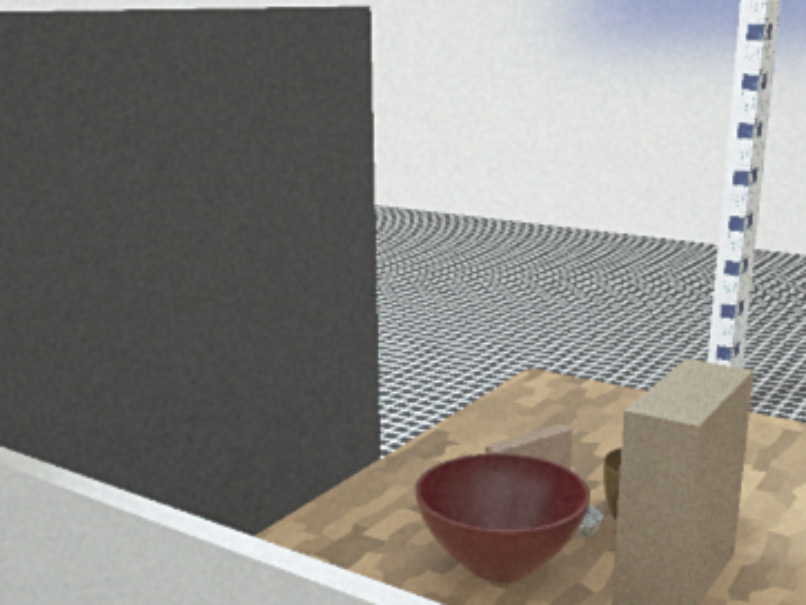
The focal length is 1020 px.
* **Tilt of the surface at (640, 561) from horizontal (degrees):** 90
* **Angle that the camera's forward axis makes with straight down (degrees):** 74
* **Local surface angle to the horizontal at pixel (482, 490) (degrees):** 61
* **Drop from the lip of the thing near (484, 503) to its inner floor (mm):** 84
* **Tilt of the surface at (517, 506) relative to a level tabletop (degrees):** 54
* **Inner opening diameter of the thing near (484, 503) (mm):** 165
